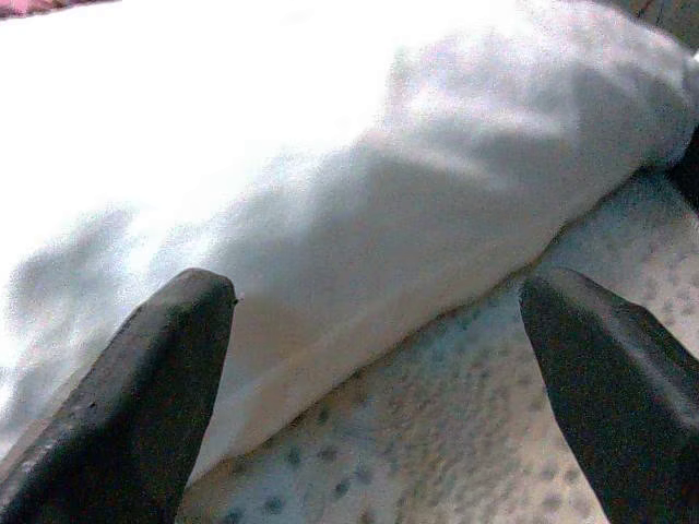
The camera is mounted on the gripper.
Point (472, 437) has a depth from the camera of 0.204 m.
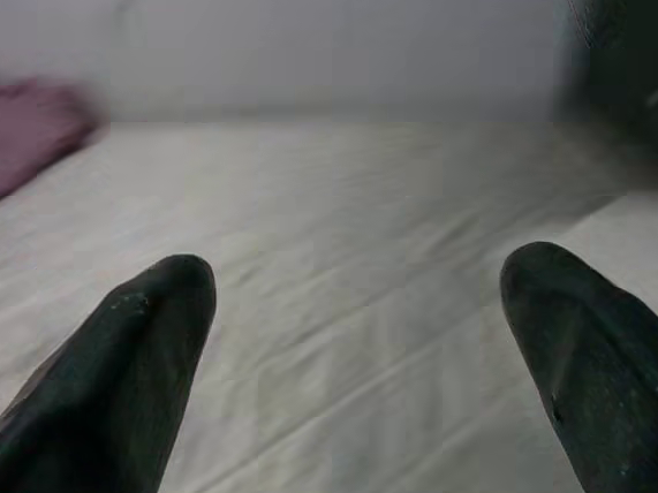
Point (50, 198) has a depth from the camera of 0.912 m.
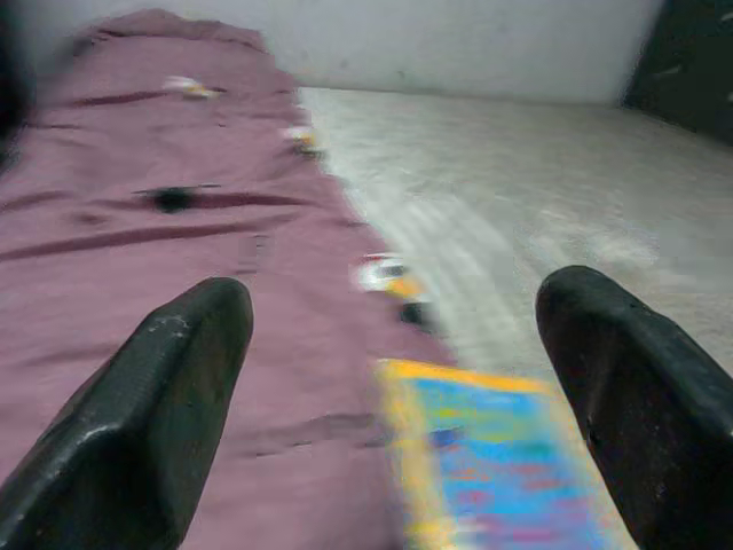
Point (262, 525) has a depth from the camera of 0.234 m.
